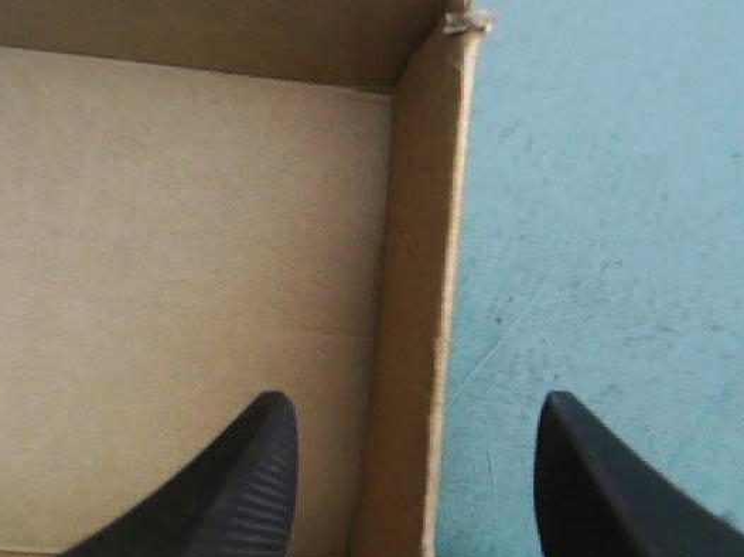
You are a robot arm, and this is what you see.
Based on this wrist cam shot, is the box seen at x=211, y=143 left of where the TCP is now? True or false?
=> true
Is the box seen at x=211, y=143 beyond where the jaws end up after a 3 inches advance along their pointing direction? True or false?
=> true
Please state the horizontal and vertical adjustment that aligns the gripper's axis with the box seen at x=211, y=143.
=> left: 2.8 inches and up: 0.9 inches
